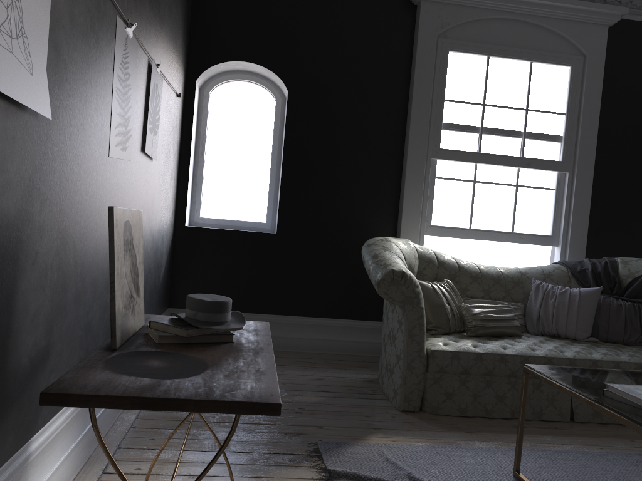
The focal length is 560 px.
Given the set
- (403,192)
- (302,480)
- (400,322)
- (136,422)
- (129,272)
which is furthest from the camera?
(403,192)

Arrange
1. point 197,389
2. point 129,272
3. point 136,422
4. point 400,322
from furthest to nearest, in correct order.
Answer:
point 400,322 > point 136,422 > point 129,272 > point 197,389

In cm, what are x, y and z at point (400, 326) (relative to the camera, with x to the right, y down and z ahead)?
(53, 50, 371)

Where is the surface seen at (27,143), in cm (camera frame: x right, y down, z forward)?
(-90, -33, 171)

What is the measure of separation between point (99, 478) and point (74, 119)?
151 centimetres

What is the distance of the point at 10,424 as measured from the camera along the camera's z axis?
1758mm

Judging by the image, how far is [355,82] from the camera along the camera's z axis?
5.16 m

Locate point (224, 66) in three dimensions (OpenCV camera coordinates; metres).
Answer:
(-0.90, -1.71, 5.14)

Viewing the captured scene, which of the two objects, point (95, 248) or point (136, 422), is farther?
point (136, 422)

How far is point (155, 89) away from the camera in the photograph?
3548mm

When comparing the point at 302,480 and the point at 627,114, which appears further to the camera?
the point at 627,114

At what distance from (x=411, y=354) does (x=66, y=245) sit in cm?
226

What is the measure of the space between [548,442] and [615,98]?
3761 mm

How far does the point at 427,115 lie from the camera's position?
511cm

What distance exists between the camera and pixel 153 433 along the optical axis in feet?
9.61

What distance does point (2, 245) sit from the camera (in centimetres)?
160

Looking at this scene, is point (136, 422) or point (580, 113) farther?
point (580, 113)

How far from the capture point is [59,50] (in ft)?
6.29

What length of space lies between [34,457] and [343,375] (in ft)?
9.20

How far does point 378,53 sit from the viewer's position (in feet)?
17.0

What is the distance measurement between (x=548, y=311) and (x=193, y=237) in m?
3.10

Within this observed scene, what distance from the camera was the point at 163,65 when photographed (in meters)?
3.85

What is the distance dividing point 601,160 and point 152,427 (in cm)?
481
